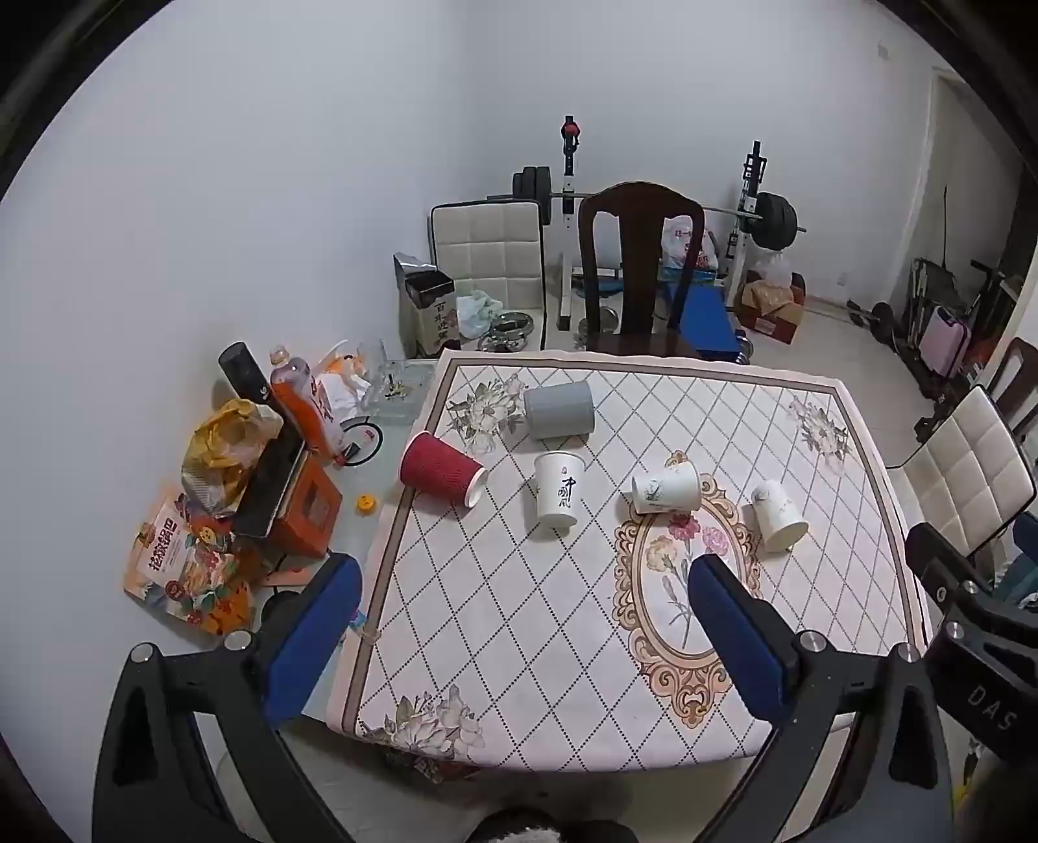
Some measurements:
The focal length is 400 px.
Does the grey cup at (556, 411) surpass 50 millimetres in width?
yes

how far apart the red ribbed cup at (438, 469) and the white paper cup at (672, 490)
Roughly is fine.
Somewhere around 321 millimetres.

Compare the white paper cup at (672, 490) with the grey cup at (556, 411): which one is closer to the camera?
The white paper cup, I think.

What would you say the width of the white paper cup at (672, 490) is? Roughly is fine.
60 millimetres

